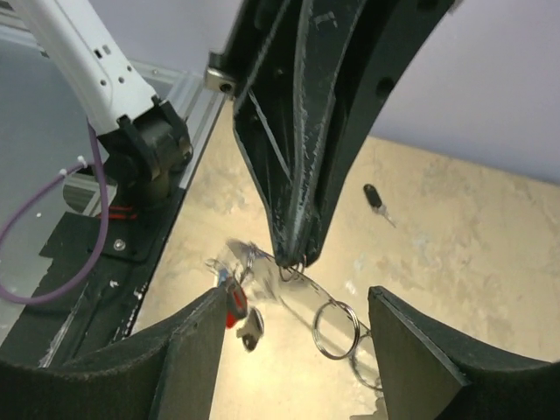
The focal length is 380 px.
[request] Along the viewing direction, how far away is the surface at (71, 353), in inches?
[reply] 15.8 in
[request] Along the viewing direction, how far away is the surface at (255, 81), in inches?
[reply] 6.7 in
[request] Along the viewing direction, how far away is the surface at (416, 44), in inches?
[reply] 5.6 in
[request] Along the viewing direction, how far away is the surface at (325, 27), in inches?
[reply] 5.2 in
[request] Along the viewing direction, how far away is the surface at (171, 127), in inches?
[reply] 17.1 in
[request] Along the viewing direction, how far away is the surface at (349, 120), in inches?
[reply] 5.9 in
